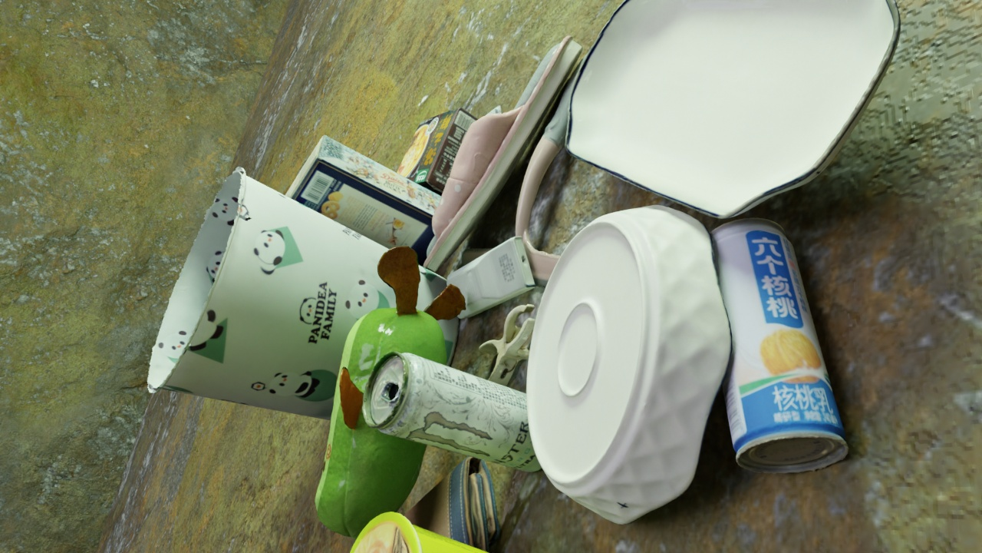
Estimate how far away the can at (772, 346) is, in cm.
38.6
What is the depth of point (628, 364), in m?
0.433
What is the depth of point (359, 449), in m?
0.551
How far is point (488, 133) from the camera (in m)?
0.687
